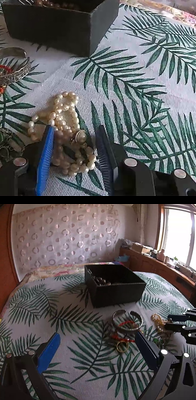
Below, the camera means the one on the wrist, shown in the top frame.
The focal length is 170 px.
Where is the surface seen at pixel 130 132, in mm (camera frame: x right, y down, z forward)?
(28, 28, 135)

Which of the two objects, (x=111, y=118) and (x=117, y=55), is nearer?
(x=111, y=118)

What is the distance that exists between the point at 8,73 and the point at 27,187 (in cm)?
13.0

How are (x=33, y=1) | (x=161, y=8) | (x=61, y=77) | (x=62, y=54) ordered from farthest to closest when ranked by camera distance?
1. (x=161, y=8)
2. (x=33, y=1)
3. (x=62, y=54)
4. (x=61, y=77)

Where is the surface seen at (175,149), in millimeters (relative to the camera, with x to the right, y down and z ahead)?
(68, 44, 127)

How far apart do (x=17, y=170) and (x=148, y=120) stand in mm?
113

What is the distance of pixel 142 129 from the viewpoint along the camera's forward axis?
13.7cm

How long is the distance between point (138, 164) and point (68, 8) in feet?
0.852

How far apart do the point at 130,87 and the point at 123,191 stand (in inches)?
4.37

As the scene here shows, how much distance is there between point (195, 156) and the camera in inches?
4.86

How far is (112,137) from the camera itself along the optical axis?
13.1 cm

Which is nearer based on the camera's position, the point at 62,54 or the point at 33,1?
the point at 62,54

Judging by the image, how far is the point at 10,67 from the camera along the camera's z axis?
0.169 meters

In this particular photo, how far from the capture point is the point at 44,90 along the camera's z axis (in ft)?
0.503

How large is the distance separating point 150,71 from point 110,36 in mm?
76

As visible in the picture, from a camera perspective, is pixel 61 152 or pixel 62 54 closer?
pixel 61 152

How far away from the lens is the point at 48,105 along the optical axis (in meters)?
0.144

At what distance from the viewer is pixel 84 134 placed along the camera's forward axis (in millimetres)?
124

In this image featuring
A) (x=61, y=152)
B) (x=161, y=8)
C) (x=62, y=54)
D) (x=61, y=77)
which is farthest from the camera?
(x=161, y=8)

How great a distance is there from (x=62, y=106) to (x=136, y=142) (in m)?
0.068

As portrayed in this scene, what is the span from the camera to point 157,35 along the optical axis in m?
0.233

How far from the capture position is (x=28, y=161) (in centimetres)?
7.6

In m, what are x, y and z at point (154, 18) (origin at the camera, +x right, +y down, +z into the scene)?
(0.110, -0.146, 0.272)
